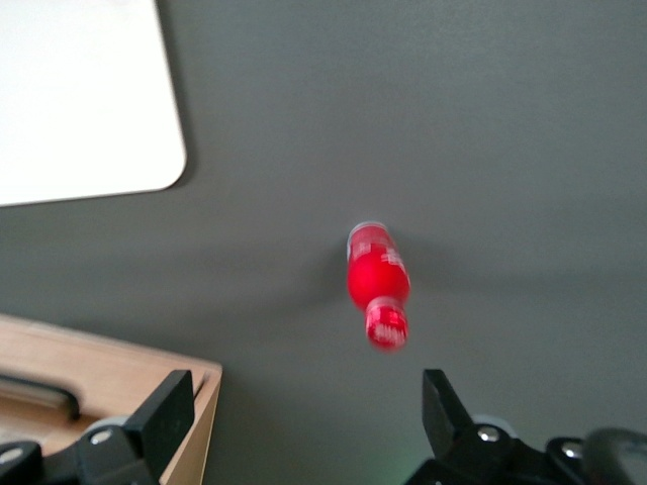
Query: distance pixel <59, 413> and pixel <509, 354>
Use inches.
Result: Roughly 18.4 inches
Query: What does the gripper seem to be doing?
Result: Possibly reaching for a bottle
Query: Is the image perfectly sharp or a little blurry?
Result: A little blurry
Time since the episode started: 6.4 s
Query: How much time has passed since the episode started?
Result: 6.4 s
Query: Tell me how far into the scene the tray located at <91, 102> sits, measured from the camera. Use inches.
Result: Roughly 15.0 inches
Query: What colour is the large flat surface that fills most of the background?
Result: Grey
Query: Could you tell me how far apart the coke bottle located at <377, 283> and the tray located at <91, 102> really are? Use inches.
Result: Roughly 13.1 inches
